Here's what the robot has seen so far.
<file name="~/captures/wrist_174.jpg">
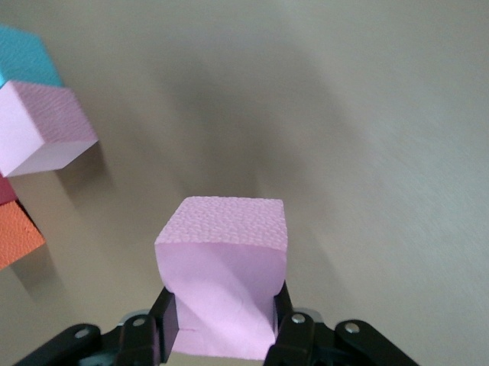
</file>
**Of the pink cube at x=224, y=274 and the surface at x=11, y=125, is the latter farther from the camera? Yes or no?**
yes

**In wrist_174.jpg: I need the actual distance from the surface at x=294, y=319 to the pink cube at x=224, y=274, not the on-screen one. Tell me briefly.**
Close to 1.5 inches.

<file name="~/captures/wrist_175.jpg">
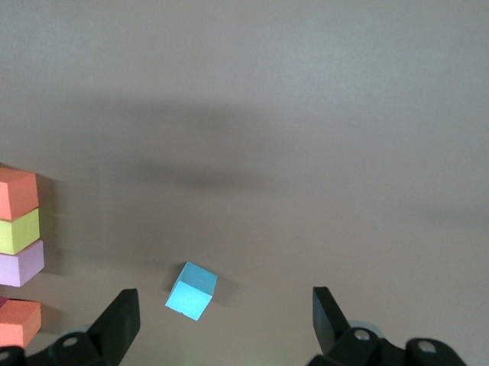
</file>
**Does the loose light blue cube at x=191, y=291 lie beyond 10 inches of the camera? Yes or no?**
yes

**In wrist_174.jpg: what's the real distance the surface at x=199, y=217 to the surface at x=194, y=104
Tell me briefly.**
roughly 5.5 inches

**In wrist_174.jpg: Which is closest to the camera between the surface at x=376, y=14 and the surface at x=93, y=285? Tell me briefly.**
Closer: the surface at x=376, y=14

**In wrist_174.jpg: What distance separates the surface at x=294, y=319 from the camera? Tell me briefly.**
About 4.5 inches.

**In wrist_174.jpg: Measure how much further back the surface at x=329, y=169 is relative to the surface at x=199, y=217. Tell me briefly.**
Something like 3.3 inches.

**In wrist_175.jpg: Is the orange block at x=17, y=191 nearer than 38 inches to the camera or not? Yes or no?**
yes

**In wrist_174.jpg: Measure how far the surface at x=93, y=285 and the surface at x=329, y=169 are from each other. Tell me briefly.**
Somewhere around 11.5 inches.

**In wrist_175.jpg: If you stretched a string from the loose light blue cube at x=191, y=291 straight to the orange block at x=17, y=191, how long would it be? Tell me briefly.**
roughly 12.6 inches

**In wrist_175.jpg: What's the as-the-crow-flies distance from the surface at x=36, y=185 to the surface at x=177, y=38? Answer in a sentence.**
It comes to 13.7 inches.

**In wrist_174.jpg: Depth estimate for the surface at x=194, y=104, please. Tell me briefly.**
10.2 inches from the camera.

